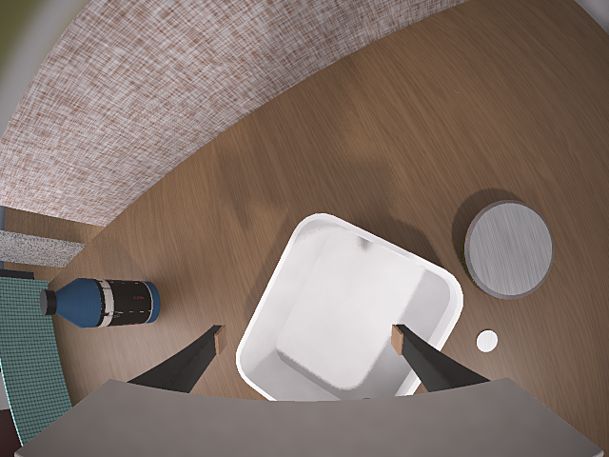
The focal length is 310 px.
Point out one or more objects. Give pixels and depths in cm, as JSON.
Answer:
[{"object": "coin", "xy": [486, 341], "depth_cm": 23.8}, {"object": "can", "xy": [507, 249], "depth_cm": 21.6}, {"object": "bin", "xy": [343, 316], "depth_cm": 29.5}, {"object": "bottle", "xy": [103, 302], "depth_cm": 31.1}]

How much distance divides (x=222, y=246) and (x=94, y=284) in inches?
6.80

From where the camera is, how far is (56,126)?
456 millimetres

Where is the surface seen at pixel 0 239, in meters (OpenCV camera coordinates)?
(-1.757, 0.063, 1.160)

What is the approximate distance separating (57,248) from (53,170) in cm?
143.0

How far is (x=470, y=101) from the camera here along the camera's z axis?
27.6 cm

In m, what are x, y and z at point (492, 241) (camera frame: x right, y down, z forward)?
(0.156, 0.011, 0.222)

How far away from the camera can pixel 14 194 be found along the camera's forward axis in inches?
21.04

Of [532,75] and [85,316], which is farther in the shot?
[85,316]

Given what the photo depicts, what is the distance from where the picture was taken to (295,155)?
34.8cm

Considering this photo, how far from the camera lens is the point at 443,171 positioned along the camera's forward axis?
0.28m

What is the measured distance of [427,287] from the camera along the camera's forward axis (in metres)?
0.27

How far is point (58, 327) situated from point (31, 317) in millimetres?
77

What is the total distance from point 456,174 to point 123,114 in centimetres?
60.6

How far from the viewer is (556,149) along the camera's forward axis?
233 millimetres

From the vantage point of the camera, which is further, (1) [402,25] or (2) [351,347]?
(1) [402,25]

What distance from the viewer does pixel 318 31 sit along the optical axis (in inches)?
20.71

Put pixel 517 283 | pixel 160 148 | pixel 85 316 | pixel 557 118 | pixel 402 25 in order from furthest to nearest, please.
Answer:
pixel 160 148, pixel 402 25, pixel 85 316, pixel 557 118, pixel 517 283
